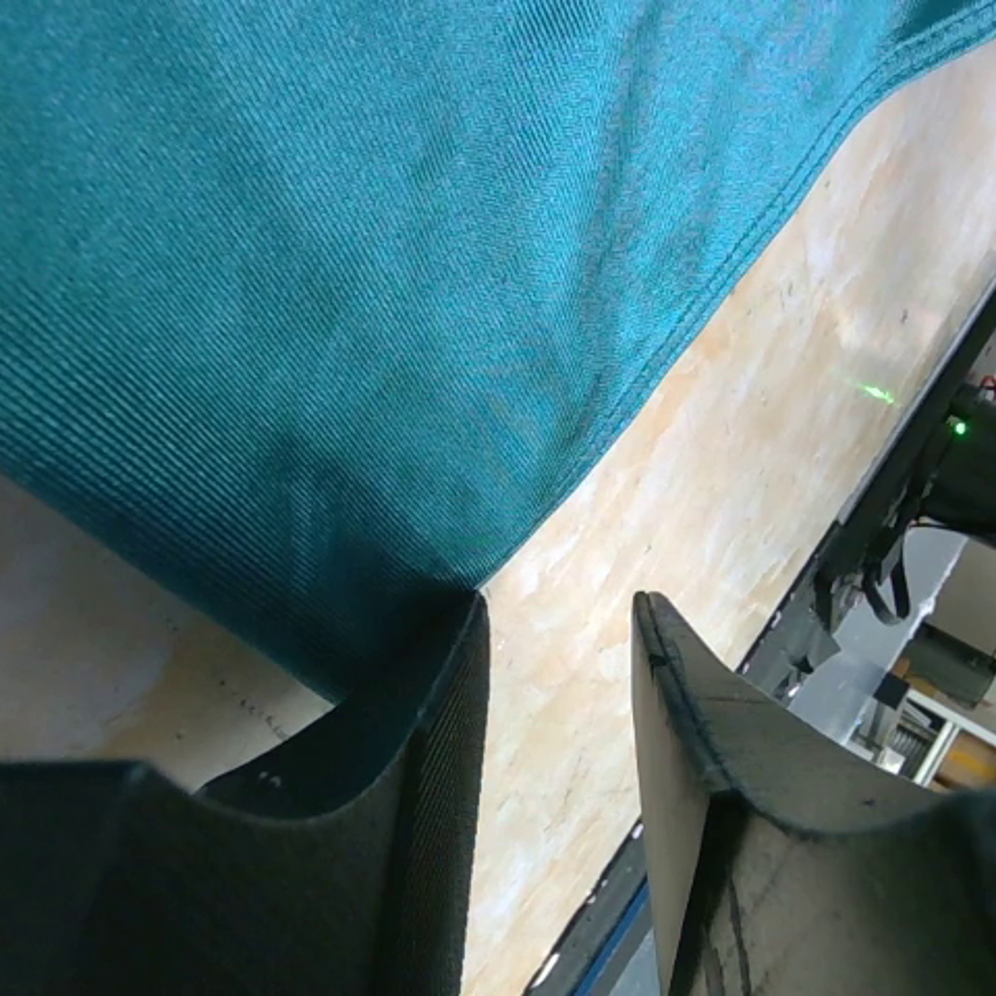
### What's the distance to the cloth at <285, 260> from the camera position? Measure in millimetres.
86 mm

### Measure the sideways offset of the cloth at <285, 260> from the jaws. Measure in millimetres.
27 mm to the left

